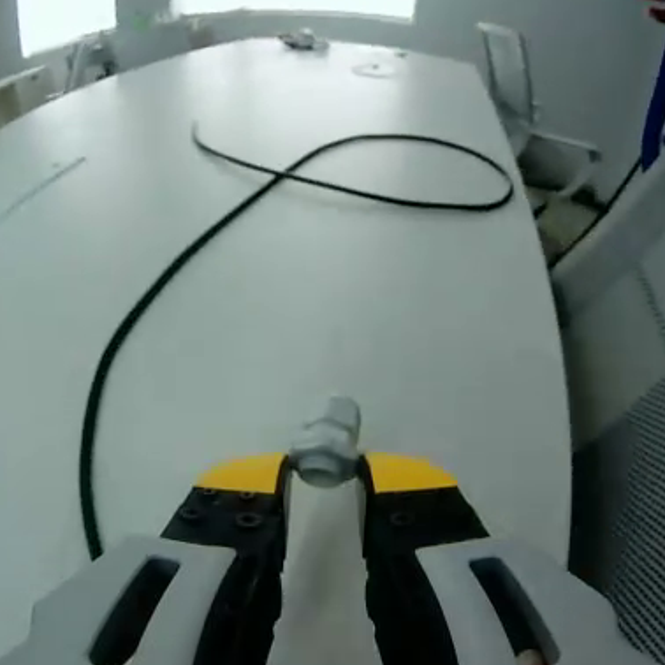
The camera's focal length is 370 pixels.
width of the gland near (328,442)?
Roughly 2.1 cm.
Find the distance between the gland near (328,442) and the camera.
Roughly 11.1 cm.
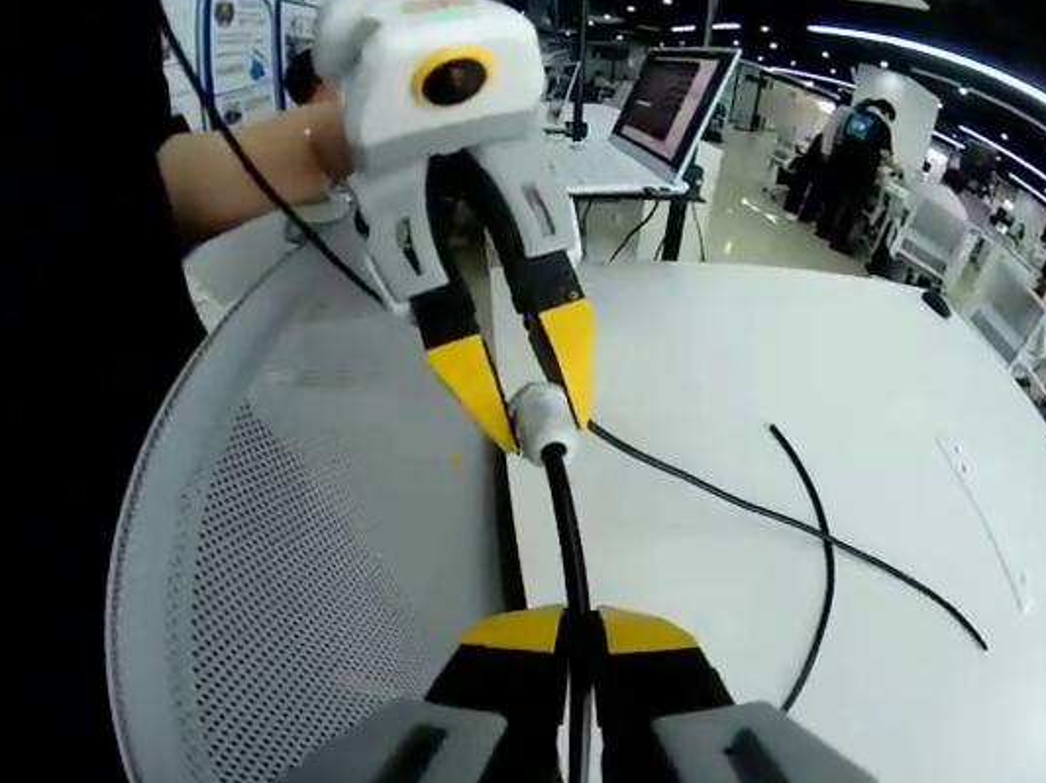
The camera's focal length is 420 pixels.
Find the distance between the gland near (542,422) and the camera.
Roughly 14.0 cm.
